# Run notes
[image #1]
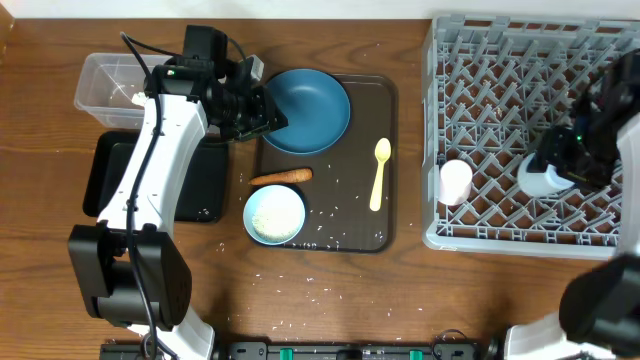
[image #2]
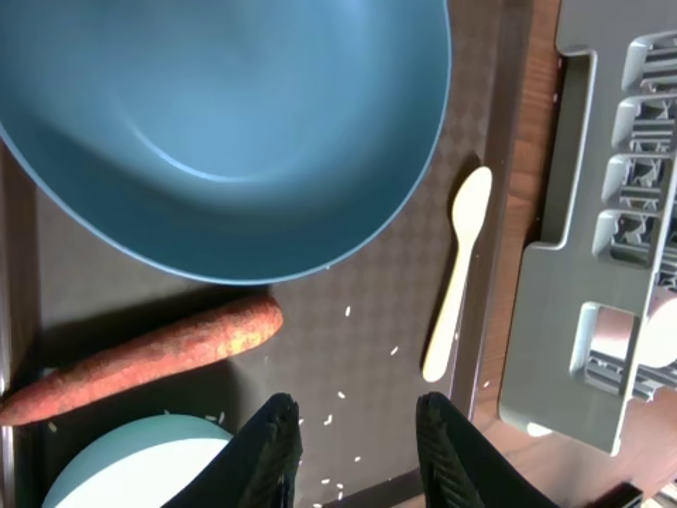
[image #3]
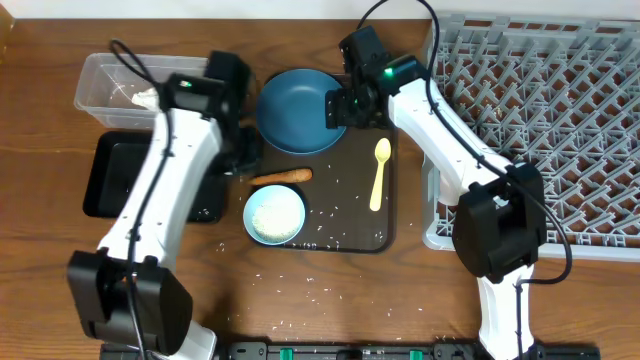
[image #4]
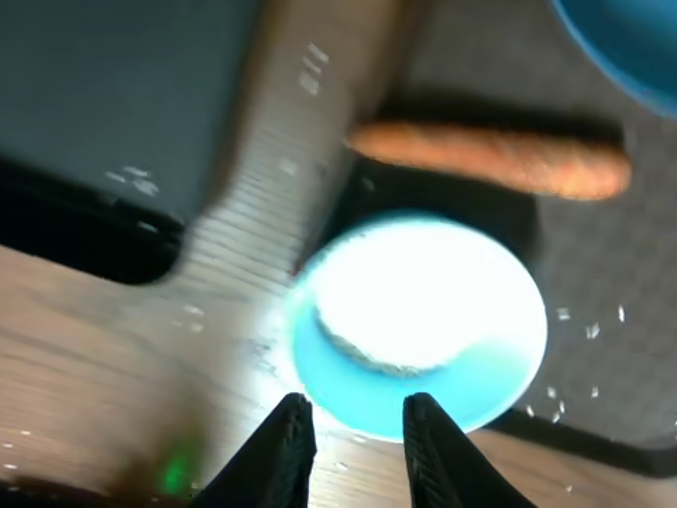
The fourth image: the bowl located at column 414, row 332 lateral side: right
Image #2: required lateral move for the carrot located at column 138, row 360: left
